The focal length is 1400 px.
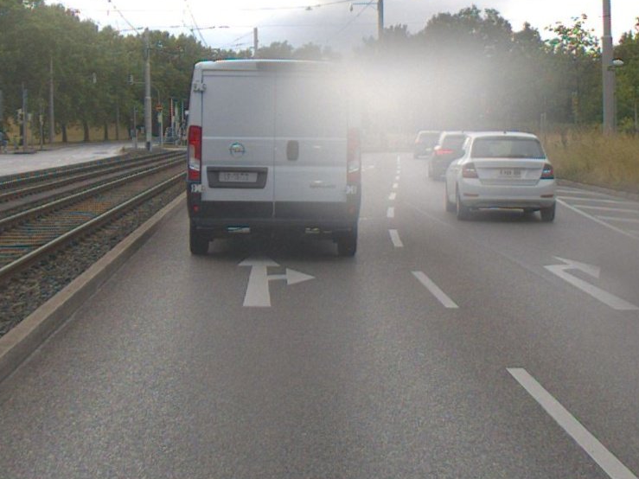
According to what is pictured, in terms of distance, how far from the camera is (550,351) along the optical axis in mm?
9807

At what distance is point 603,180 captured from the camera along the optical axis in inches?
1390

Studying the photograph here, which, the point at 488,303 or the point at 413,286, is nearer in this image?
the point at 488,303

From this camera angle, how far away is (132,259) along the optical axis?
16.0m

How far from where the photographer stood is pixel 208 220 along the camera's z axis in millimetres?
15338

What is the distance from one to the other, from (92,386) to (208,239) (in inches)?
290

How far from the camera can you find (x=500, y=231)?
2063cm

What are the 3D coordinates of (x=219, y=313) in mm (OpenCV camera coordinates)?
(-818, 572, 11468)

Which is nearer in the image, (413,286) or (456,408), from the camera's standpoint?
(456,408)

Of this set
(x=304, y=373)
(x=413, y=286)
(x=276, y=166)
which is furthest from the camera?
(x=276, y=166)

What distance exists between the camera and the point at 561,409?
7804 millimetres

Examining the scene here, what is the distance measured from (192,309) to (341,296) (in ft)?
5.27

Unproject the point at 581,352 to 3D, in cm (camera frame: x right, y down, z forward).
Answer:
(180, 73, 972)

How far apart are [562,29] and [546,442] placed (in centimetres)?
6032

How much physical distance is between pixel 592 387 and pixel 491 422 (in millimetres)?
1207

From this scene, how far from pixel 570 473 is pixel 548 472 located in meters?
0.10

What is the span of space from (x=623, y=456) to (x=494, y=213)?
53.4 ft

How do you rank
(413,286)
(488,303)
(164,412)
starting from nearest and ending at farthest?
(164,412)
(488,303)
(413,286)

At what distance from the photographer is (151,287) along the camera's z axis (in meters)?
13.2

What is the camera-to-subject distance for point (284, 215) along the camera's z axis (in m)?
15.5

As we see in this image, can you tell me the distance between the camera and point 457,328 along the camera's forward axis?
425 inches

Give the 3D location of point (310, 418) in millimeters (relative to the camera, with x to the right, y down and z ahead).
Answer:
(-45, 905, 7556)

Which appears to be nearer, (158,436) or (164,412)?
(158,436)
